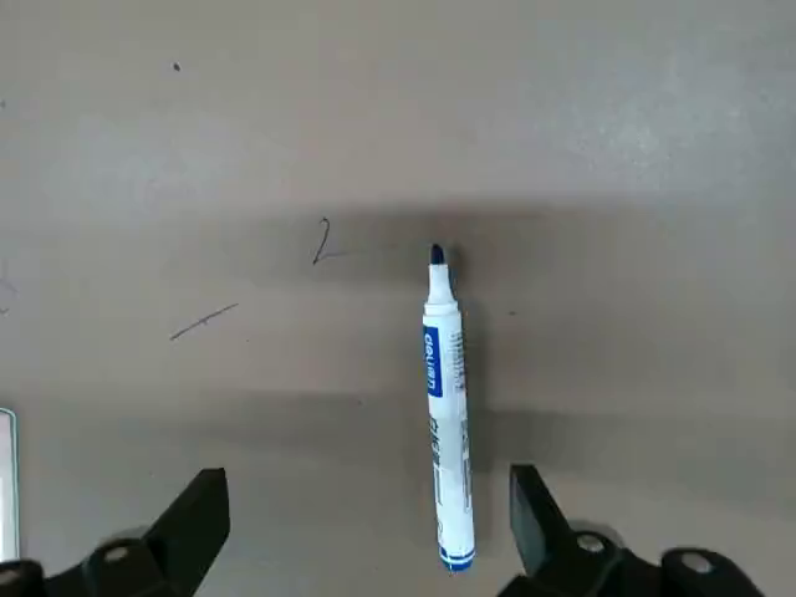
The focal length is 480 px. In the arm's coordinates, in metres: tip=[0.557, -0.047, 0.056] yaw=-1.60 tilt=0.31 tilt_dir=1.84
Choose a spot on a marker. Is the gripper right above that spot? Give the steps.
Marker: at (448, 435)
Going straight down, the gripper lands at: (415, 404)
Offset right in the image ≈ 0.019 m
Offset up in the image ≈ 0.001 m
Image right, in the arm's axes = (cos(yaw), sin(yaw)) = (cos(-1.60), sin(-1.60)) = (-0.029, -1.000)
Image up, in the arm's axes = (-sin(yaw), cos(yaw)) = (1.000, -0.029)
Move = offset right × image right + offset up × image up = 0.019 × (-0.029, -1.000) + 0.001 × (1.000, -0.029) = (0.000, -0.019) m
Target = tip + move = (0.557, -0.047) + (0.000, -0.019) = (0.557, -0.066) m
Length of the move = √(0.000² + (-0.019)²) = 0.019 m
Lined up (within 0.02 m)? 0.019 < 0.02, so yes
